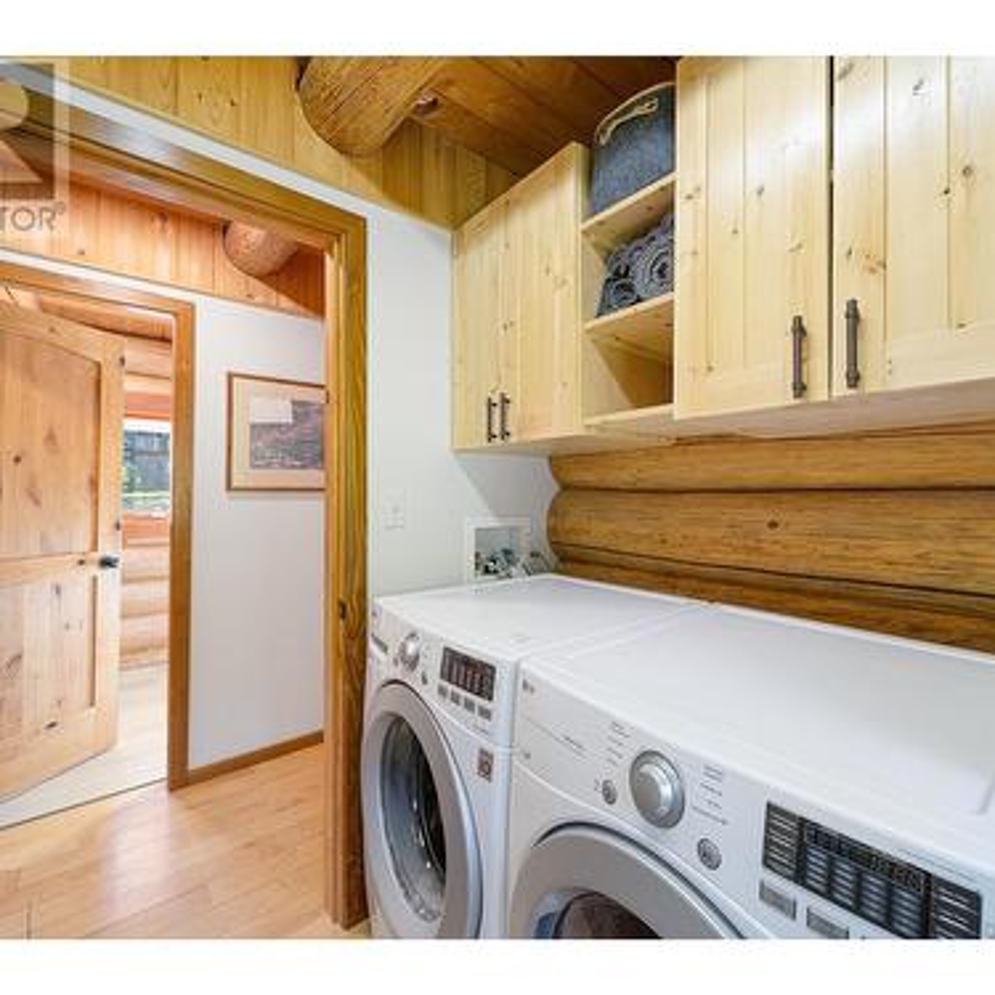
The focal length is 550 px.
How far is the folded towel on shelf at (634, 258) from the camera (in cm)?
133.2
